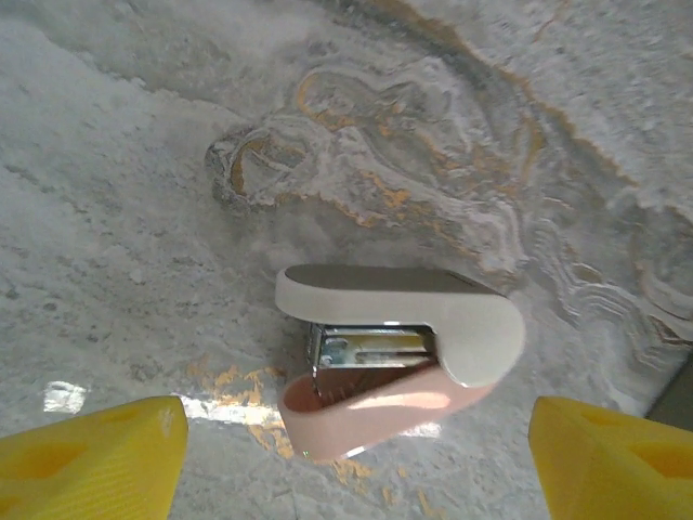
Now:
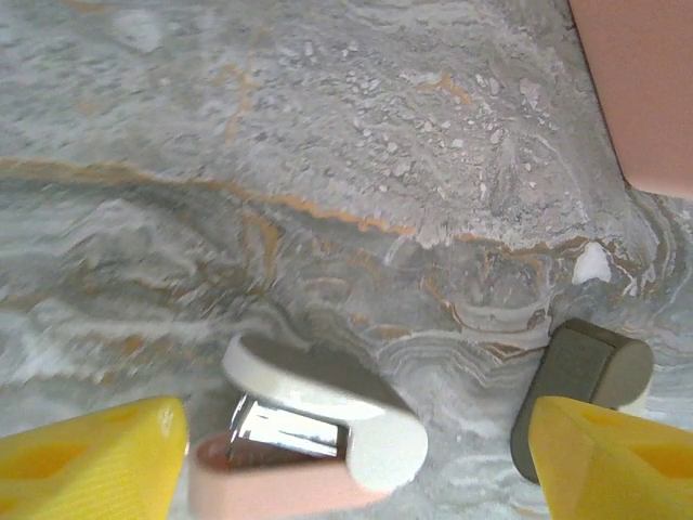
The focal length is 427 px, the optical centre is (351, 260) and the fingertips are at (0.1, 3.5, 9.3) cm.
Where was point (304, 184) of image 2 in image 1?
[575, 107]
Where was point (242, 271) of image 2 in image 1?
[503, 166]
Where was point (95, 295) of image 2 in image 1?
[391, 138]
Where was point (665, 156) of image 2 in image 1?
out of view
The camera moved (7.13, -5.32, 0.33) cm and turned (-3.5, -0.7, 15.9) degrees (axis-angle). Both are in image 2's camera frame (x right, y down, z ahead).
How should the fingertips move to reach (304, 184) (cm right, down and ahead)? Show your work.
Same point in image 1: (575, 107)
Lens distortion: small
Corrected for the turn = (575, 107) rotated by (3.5, 0.7, -15.9) degrees = (532, 17)
Shift in x = 532 - 304 = 228 px
Pixels from centre = 532 - 351 = 181 px
Depth = (focal length * move right - pixels from centre * move ahead) / shift = (427 * 7.13 - 181 * 0.33) / 228 = (3044.51 - 59.73) / 228 = 2984.78 / 228 = 13.1 cm
Right of the camera = (x - centre x) * depth / focal length = (304 - 351) * 13.1 / 427 = -1.4 cm
Down from the camera = (y - centre y) * depth / focal length = (184 - 260) * 13.1 / 427 = -2.3 cm
Offset = (right, down, depth) - fingertips = (-1.4, -2.3, 13.1) - (0.1, 3.5, 9.3) = (-1.5, -5.8, 3.8) cm
Between the fingers? no
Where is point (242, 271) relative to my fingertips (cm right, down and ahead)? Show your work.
Same point in image 1: (503, 166)
Lens distortion: small
Corrected for the turn = (503, 166) rotated by (3.5, 0.7, -15.9) degrees = (476, 98)
Shift in x = 476 - 242 = 234 px
Pixels from centre = 476 - 351 = 125 px
Depth = (focal length * move right - pixels from centre * move ahead) / shift = (427 * 7.13 - 125 * 0.33) / 234 = (3044.51 - 41.25) / 234 = 3003.26 / 234 = 12.8 cm
Right of the camera = (x - centre x) * depth / focal length = (242 - 351) * 12.8 / 427 = -3.3 cm
Down from the camera = (y - centre y) * depth / focal length = (271 - 260) * 12.8 / 427 = 0.3 cm
Offset = (right, down, depth) - fingertips = (-3.3, 0.3, 12.8) - (0.1, 3.5, 9.3) = (-3.4, -3.2, 3.5) cm
Between the fingers? no
